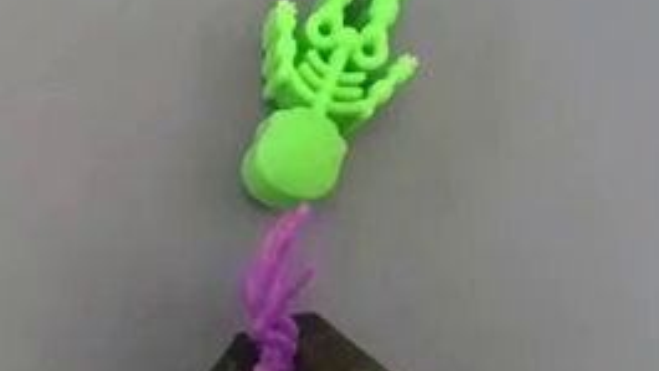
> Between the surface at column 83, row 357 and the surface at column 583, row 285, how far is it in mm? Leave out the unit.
69
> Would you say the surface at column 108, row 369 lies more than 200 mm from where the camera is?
No.
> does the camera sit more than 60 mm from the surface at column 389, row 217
Yes.
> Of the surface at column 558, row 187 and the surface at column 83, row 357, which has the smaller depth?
surface at column 83, row 357
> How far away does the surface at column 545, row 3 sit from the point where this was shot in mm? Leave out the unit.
124
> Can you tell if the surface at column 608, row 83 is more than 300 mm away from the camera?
No.
